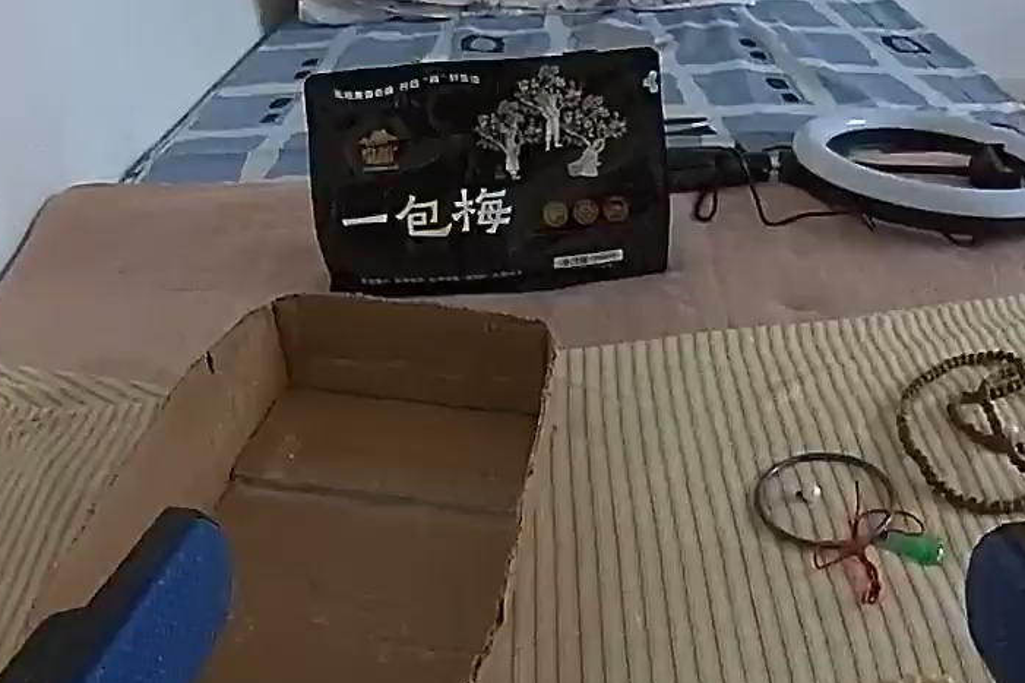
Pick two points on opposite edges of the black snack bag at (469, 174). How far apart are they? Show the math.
Physical size ≈ 23.2 cm
Endpoints: (312, 184), (664, 163)
Apparent size = √((664 - 312)² + (184 - 163)²) = 353 px
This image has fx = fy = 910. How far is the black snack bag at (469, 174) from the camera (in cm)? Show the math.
Distance = focal length × physical size / apparent size = 910 × 23.2 / 353 = 59.8 cm
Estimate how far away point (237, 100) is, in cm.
100.9
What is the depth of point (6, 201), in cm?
63.2
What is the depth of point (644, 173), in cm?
59.7
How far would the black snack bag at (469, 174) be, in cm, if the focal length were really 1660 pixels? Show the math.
Distance = focal length × physical size / apparent size = 1660 × 23.2 / 353 = 109.1 cm
